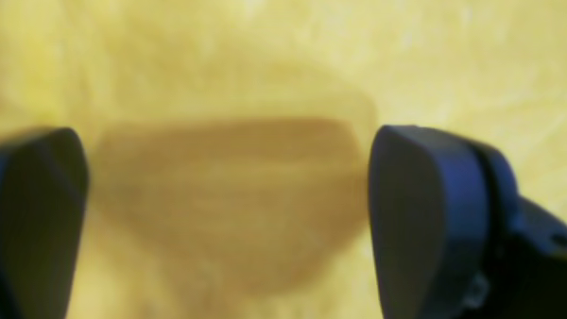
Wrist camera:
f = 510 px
How far away from the viewer does point [525, 67] sit (cm)? A rough figure will do.
=> 13
Find the depth of point [485, 177]. Use cm. A rough figure will do.
=> 8
Which of point [53, 8] and point [414, 317] is the camera farther from?
=> point [53, 8]
How far away from the viewer does point [311, 233] sit (cm)? A rough figure will do.
=> 13
How much distance separates the camera from point [440, 272] (cm)? A rough figure will do.
=> 8
